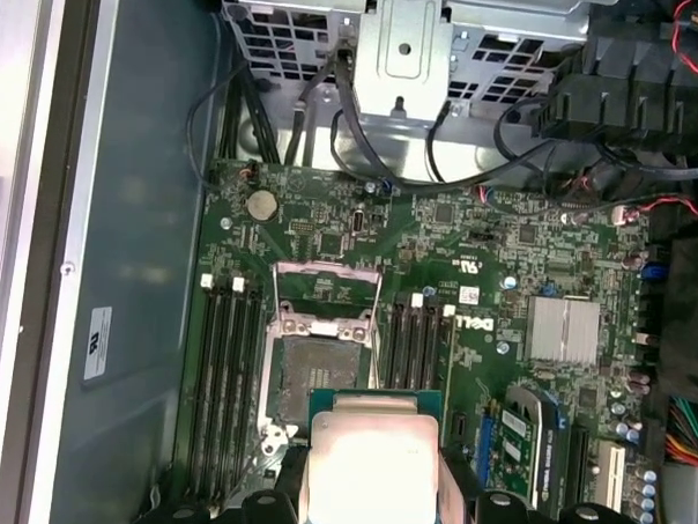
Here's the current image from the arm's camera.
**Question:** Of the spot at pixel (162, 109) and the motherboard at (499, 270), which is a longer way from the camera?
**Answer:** motherboard at (499, 270)

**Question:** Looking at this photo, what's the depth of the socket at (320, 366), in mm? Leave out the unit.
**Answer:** 304

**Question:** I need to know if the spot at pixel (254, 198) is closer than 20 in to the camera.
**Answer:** yes

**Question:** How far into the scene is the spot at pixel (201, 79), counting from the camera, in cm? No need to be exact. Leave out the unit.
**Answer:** 29

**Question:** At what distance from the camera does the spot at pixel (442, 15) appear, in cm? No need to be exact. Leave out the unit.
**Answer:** 25

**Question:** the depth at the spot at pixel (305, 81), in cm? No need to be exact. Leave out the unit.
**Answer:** 33

